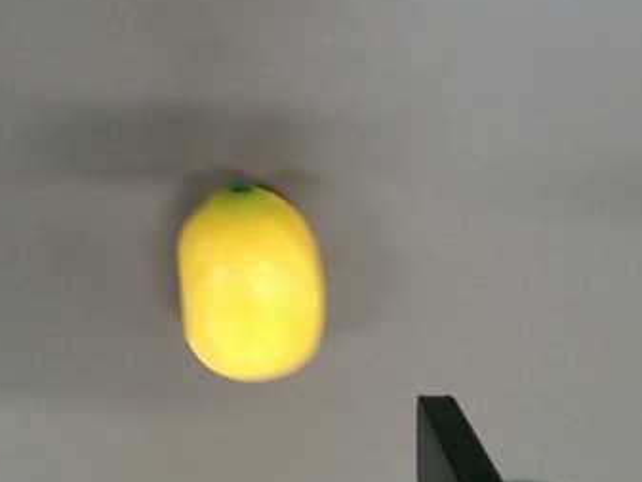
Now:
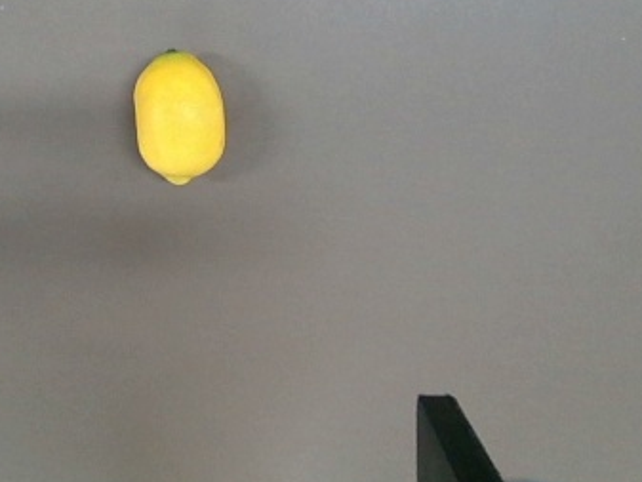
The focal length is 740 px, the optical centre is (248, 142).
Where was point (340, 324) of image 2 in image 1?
out of view
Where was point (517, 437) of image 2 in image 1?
out of view
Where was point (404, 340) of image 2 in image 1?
out of view
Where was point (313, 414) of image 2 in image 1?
out of view
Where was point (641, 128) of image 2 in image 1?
out of view
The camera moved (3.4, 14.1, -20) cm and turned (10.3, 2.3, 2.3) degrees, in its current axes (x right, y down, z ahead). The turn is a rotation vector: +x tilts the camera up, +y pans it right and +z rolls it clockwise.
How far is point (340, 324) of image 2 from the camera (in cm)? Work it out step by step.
Match in image 1: out of view, so can't triangulate
Depth ≈ 57.0 cm
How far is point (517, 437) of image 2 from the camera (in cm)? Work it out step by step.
Match in image 1: out of view, so can't triangulate
Depth ≈ 58.3 cm
